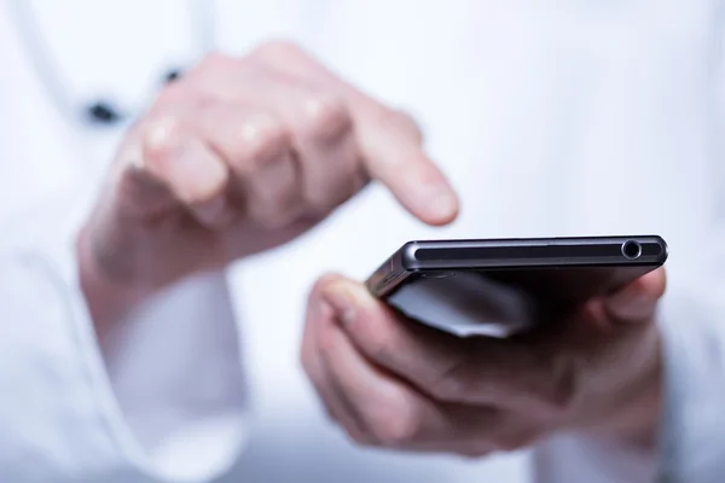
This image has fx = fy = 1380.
Q1. which one is more distant the black smartphone at <509, 279> or point <306, 198>
A1. point <306, 198>

Q2. Let me know the depth of point <389, 384>. I need it in mm.
A2. 469 millimetres

Q3. Give an estimate of the distance between the black smartphone at <509, 279> and point <380, 314>. I need it in mm.
A3. 72 millimetres

Q4. depth from camera for point <231, 163>
I need it in mm.
A4. 475 millimetres

Q5. Estimate the camera's range to point <380, 314>. I need it in mm.
A5. 430 millimetres

